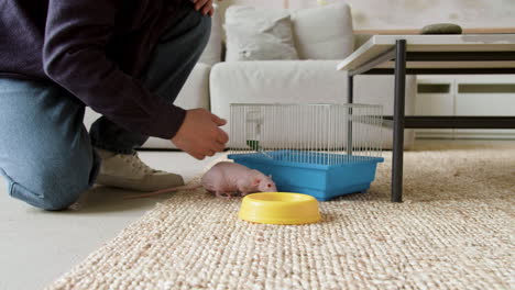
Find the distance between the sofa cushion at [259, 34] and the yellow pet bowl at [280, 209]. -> ~7 feet
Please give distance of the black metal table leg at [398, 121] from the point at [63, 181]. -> ~3 feet
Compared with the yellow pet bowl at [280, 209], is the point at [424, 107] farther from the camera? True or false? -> True
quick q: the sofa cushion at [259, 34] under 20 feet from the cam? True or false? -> True
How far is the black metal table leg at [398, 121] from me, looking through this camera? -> ~6 feet
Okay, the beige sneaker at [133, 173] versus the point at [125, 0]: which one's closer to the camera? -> The point at [125, 0]
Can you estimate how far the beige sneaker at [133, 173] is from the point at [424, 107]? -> ~8 feet
